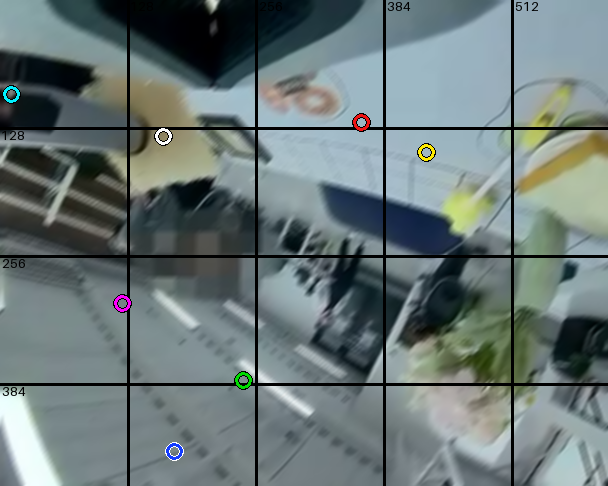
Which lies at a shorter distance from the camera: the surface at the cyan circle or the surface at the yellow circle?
the surface at the cyan circle
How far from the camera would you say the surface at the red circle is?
approximately 33.1 centimetres
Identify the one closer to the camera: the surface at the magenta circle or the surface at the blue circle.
the surface at the blue circle
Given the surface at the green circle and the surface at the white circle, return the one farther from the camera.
the surface at the green circle
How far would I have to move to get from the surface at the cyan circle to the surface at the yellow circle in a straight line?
approximately 40.3 centimetres
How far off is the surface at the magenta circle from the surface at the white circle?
approximately 470.6 centimetres
